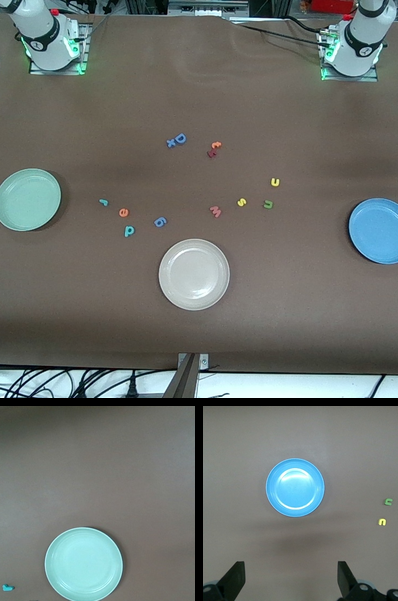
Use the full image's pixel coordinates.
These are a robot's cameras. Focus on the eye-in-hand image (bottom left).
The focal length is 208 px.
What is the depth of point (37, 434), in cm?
51.1
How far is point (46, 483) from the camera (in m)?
0.526
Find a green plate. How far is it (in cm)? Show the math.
Pixel: (83, 564)
Endpoints: (44, 565), (122, 565)
Apparent size = 122 - 44 = 78 px
True size ≈ 20.0 cm
Depth = focal length * true size / apparent size = 208 * 20.0 / 78 = 53.3 cm
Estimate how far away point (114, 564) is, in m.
0.540
